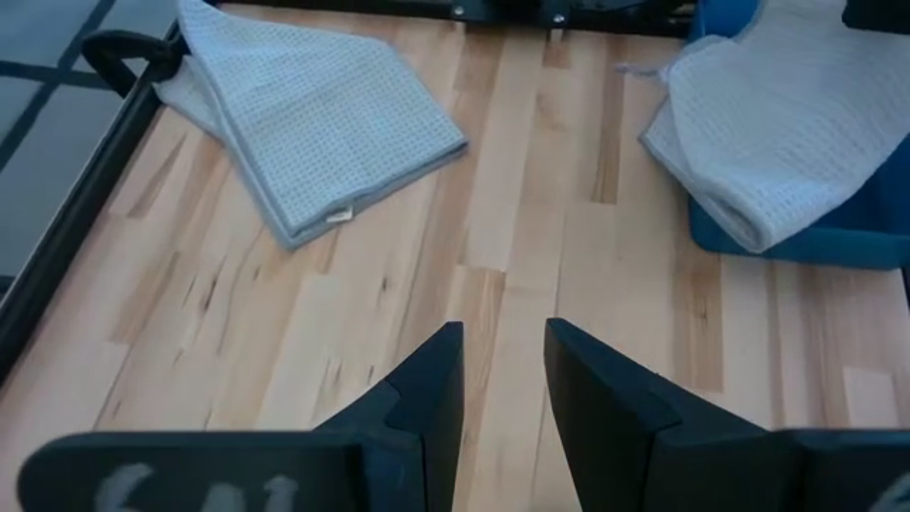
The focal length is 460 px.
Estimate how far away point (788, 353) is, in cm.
35.6
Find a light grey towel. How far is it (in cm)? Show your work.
Pixel: (310, 98)
Endpoints: (231, 150), (366, 37)
Span in pixels = sqrt((366 - 231)**2 + (150 - 37)**2) = 176 px
Physical span ~ 18.8 cm
Depth = focal length * physical span / span in pixels = 460 * 18.8 / 176 = 49.1 cm
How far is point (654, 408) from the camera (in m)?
0.06
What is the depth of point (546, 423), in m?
0.35
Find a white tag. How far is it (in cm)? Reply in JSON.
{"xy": [343, 215], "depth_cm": 42.9}
